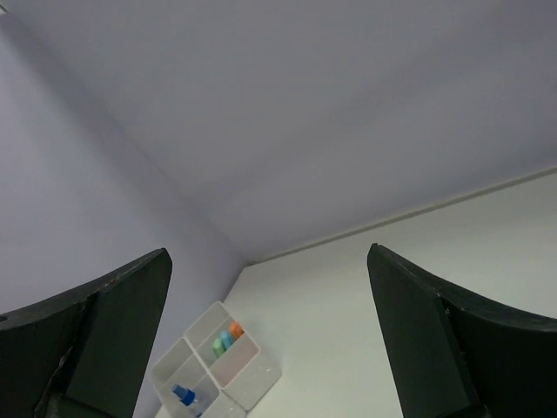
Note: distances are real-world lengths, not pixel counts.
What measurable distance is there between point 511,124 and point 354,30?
0.313 m

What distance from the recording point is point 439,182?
704 mm

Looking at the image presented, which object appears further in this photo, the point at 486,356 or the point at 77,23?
the point at 77,23

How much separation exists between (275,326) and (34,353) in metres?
0.716

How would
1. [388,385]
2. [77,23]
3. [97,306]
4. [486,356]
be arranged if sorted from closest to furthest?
[486,356]
[97,306]
[388,385]
[77,23]

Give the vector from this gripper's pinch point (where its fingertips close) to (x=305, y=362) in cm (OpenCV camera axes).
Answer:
(5.1, 24.9, 46.0)

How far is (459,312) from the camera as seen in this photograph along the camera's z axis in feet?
0.255

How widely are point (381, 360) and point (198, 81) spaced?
670mm

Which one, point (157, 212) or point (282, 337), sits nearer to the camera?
point (282, 337)

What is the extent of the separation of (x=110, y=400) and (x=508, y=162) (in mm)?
719

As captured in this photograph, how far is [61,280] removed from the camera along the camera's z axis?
0.757 meters

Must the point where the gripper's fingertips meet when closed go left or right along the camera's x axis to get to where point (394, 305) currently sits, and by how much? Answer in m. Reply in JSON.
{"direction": "right", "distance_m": 0.044}

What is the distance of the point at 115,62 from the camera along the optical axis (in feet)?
2.729

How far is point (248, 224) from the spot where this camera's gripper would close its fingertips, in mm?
883

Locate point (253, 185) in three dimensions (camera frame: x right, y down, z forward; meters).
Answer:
(-0.070, -0.068, 0.917)

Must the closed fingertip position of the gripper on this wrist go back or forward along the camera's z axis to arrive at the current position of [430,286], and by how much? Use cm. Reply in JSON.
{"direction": "back", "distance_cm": 5.2}

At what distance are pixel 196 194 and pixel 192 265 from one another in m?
0.209

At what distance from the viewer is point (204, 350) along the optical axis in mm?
656

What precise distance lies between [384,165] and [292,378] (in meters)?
0.455

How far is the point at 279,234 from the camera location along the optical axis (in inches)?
39.39

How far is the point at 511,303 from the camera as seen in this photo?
44.9cm

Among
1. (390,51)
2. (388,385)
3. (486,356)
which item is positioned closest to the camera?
(486,356)

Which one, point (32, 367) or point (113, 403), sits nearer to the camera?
point (32, 367)

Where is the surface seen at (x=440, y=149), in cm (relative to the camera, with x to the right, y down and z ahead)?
(31.0, -12.0, 66.0)

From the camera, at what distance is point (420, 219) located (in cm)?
70.4

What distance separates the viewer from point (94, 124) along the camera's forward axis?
3.019ft

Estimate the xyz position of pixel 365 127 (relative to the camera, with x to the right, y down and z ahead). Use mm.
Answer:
(173, -169, 690)
